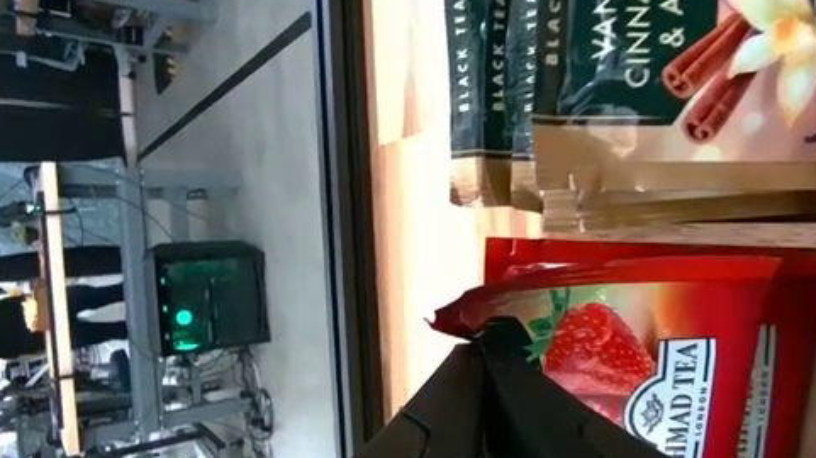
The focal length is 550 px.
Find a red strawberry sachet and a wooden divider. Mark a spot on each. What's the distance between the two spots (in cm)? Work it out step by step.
Red strawberry sachet: at (652, 372), depth ≈ 10.8 cm
Wooden divider: at (737, 233), depth ≈ 9.6 cm
Offset in the image plane ≈ 2.8 cm
Depth offset = 10.8 − 9.6 = 1.2 cm
Straight-line distance = √(offset in the image plane² + depth offset²) = √(2.8² + 1.2²) = 3.0 cm
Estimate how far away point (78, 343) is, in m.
2.39
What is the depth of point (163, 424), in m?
2.55
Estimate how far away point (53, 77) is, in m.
3.08
